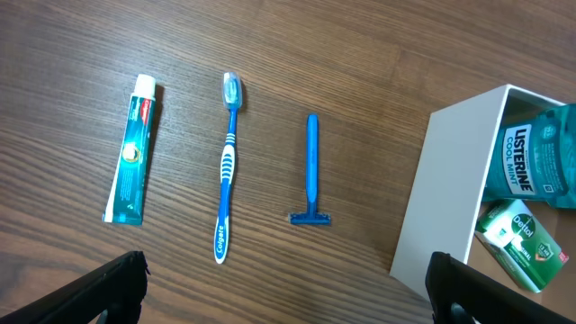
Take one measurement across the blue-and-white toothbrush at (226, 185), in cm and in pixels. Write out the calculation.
Physical size ≈ 18.6 cm
Opposite edges: (223, 260), (233, 72)
Size in the image = √((233 - 223)² + (260 - 72)²) = 188 px
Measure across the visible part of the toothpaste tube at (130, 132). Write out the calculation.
Physical size ≈ 14.2 cm
Opposite edges: (121, 222), (137, 76)
Size in the image = √((137 - 121)² + (222 - 76)²) = 147 px
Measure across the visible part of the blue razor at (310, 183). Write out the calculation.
Physical size ≈ 11.1 cm
Opposite edges: (310, 115), (310, 224)
Size in the image = 224 - 115 = 109 px
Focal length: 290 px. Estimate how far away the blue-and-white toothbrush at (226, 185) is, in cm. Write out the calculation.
Depth = focal length · physical size / size in the image = 290 · 18.6 / 188 = 28.7 cm
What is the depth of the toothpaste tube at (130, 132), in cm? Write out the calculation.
Depth = focal length · physical size / size in the image = 290 · 14.2 / 147 = 28.0 cm
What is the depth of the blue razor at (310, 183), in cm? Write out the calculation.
Depth = focal length · physical size / size in the image = 290 · 11.1 / 109 = 29.5 cm
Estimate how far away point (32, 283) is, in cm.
27.2
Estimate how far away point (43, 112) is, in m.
0.283
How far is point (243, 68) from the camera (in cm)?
30.8
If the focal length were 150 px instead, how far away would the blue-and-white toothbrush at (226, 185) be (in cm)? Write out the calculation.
Depth = focal length · physical size / size in the image = 150 · 18.6 / 188 = 14.8 cm
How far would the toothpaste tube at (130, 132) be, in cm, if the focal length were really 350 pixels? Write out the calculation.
Depth = focal length · physical size / size in the image = 350 · 14.2 / 147 = 33.8 cm
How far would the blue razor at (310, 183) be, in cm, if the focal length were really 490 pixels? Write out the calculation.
Depth = focal length · physical size / size in the image = 490 · 11.1 / 109 = 49.9 cm
